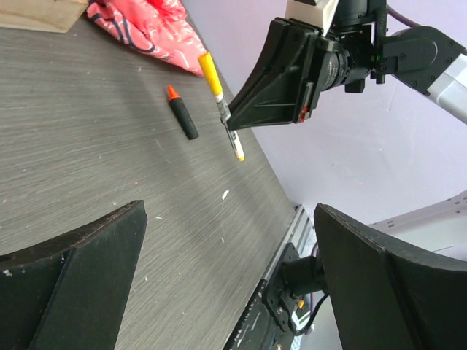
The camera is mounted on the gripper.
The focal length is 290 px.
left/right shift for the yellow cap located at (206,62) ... left: 2cm
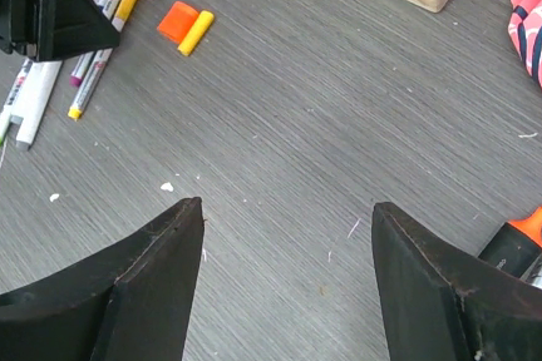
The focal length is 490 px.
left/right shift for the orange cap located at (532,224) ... right: 15cm
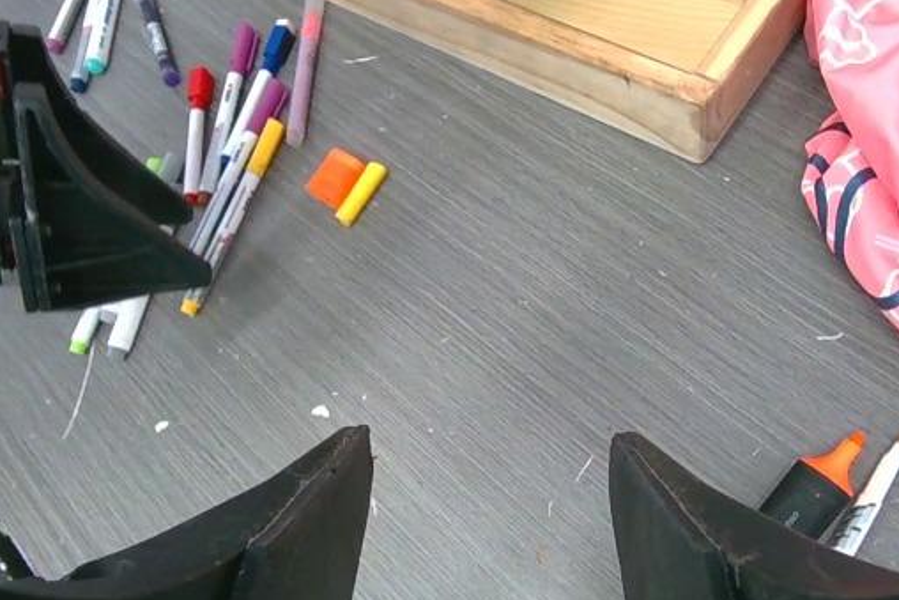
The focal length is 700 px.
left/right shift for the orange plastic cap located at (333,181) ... left: 10cm
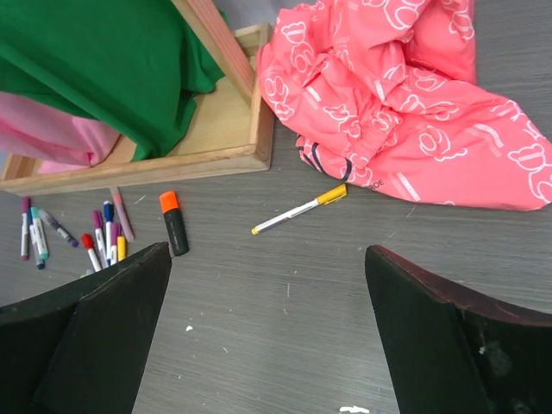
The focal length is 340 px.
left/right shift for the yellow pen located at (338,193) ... right: 9cm
